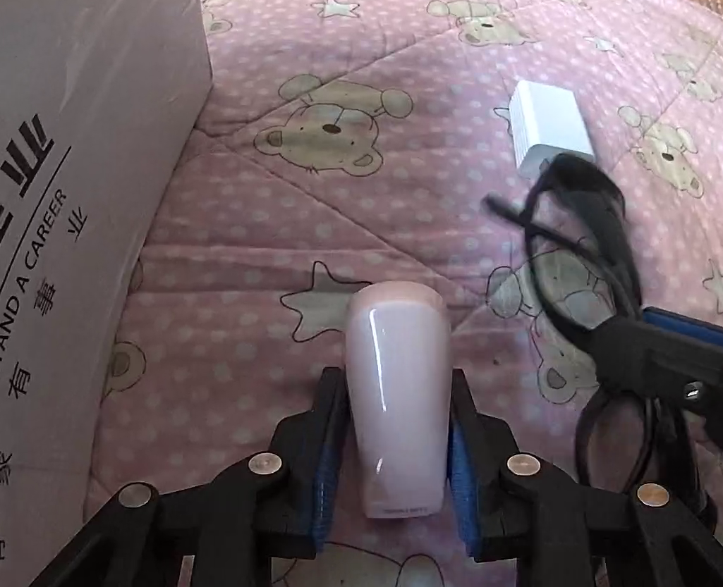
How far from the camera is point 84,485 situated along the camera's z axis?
105 mm

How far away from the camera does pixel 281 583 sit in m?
0.10

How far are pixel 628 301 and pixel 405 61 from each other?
153mm

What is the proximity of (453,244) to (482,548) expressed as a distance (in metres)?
0.11

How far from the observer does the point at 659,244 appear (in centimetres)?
15.8

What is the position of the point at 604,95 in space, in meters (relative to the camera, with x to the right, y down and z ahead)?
(0.136, -0.111, 0.200)

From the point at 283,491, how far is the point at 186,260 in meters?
0.09

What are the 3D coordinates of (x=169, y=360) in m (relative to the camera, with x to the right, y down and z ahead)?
(-0.061, 0.022, 0.127)

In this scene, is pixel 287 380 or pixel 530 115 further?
pixel 530 115

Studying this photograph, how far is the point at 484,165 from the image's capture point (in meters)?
0.17

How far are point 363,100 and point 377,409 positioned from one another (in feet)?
0.46

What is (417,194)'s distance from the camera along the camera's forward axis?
0.16 m

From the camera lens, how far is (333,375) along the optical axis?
0.11m

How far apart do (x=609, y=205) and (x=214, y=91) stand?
175 mm

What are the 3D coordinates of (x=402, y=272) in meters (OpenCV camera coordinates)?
(0.014, -0.007, 0.145)

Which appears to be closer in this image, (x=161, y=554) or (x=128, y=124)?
(x=161, y=554)

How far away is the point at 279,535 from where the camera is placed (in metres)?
0.07

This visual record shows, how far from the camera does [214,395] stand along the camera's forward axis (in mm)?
124

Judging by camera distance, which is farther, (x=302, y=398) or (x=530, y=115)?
(x=530, y=115)

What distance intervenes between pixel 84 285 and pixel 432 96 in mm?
160

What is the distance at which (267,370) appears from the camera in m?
0.13

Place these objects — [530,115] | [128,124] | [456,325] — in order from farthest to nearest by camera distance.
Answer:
[530,115] → [456,325] → [128,124]

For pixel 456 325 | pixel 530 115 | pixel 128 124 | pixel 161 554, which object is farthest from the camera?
pixel 530 115
